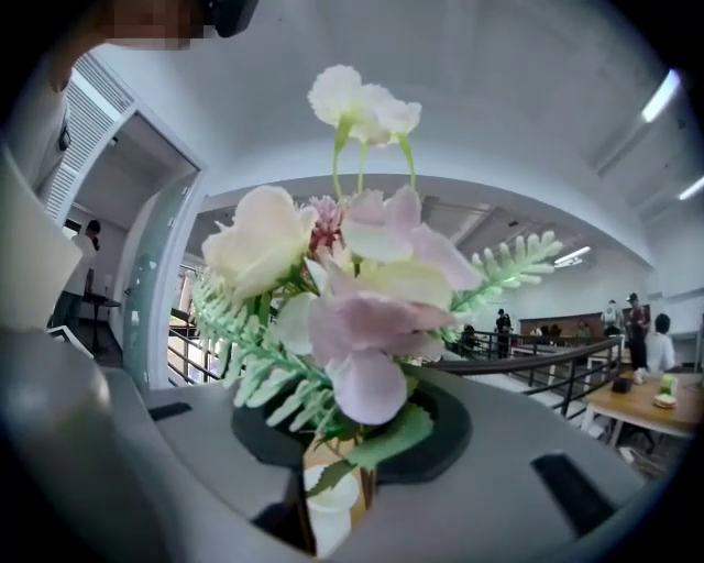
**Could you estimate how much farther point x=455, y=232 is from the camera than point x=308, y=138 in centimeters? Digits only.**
250.6

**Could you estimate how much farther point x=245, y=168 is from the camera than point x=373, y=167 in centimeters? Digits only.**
20.9

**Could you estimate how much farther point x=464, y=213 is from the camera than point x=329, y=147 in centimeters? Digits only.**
187.0

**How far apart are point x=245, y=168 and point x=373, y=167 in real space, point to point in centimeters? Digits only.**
114.5

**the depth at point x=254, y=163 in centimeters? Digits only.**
116.4

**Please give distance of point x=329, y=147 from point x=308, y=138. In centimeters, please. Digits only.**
28.4

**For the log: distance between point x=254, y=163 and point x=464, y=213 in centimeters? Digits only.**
368.4

